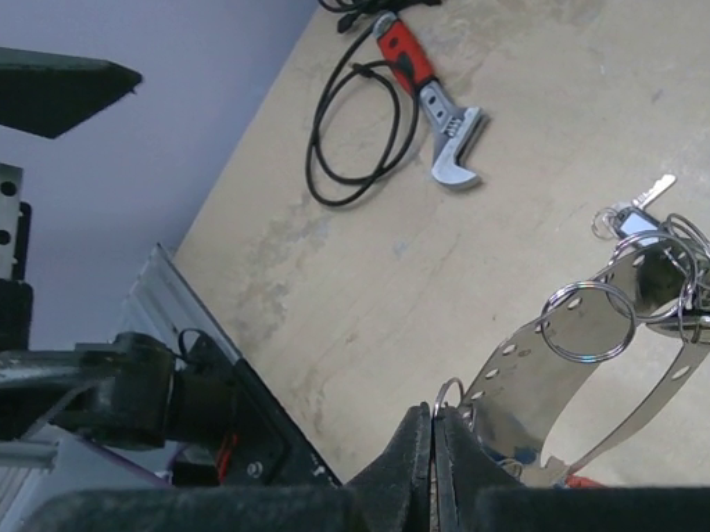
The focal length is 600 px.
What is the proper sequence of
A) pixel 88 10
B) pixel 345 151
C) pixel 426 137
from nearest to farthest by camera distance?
pixel 426 137, pixel 345 151, pixel 88 10

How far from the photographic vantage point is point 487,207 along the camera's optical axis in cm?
46.5

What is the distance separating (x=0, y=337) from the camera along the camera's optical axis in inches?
9.59

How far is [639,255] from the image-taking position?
148mm

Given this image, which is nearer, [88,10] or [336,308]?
[336,308]

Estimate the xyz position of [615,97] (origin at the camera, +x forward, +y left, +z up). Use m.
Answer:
(0.414, -0.187, 0.122)

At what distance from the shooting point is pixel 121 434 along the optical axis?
49.7 centimetres

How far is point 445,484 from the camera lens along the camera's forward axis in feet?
0.28

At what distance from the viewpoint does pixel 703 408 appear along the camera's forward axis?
0.31 meters

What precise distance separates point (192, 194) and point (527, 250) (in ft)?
1.63

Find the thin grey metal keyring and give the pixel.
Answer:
[547,333]

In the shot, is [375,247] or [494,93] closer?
[494,93]

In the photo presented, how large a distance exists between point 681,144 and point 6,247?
372 mm

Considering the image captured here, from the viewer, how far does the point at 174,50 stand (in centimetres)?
71.2

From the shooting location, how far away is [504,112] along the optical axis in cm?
48.3

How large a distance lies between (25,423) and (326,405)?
31.1cm

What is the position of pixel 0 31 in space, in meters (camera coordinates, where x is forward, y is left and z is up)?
(0.632, 0.334, 0.224)

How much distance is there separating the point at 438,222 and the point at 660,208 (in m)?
0.18
